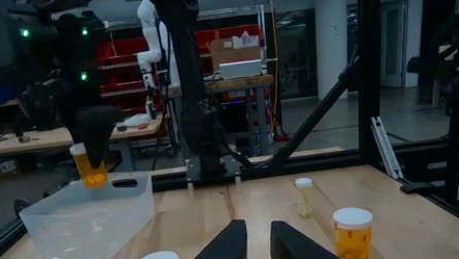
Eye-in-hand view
<question>Advance the TCP 50 centimeters along its approach direction: would it remain short of the tub located at [90, 216]?</question>
<answer>no</answer>
<question>How far to the left or right of where the gripper is pointing is the tub located at [90, 216]? Use cm.</question>
<answer>21.3 centimeters to the left</answer>
